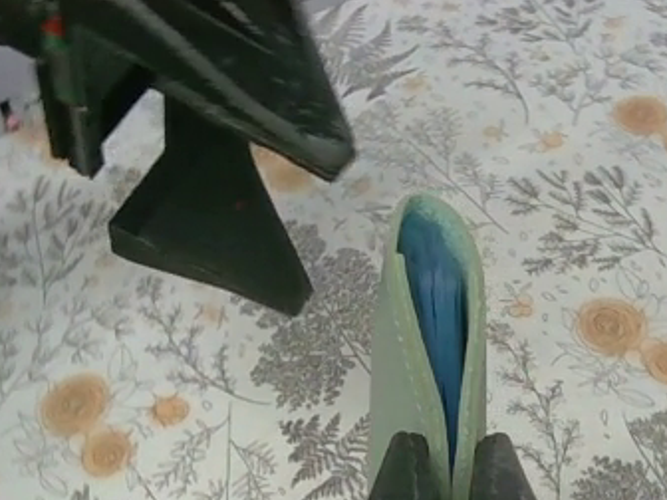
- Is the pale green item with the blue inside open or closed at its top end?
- It is open at its top end, showing the blue inside.
- closer one? the spot near (429, 310) / pixel (165, 375)
- the spot near (429, 310)
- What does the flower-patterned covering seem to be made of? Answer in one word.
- Fabric
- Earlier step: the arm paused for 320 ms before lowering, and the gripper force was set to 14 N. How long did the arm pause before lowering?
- The arm paused for 320 ms before lowering.
- Which is the more faraway one, pixel (320, 280) or pixel (386, 467)?
- pixel (320, 280)
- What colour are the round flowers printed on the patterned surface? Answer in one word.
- Orange
- what is distance of pixel (147, 288) to the camera
In mm, please. Spell it out.
- five hundred forty-seven millimetres
